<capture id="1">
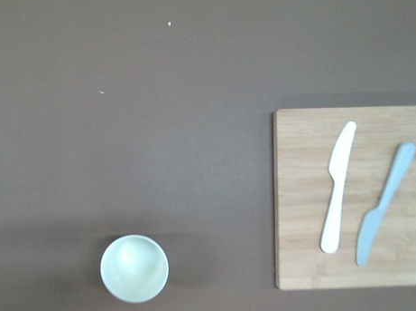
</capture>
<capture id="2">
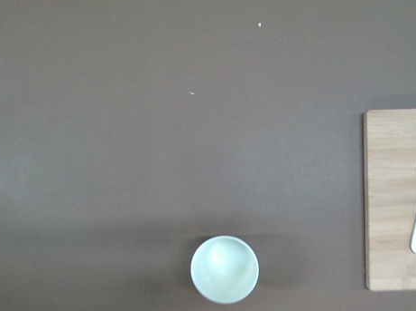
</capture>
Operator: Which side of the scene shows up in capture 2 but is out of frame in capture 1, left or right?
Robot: left
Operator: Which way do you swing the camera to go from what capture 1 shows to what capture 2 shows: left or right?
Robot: left
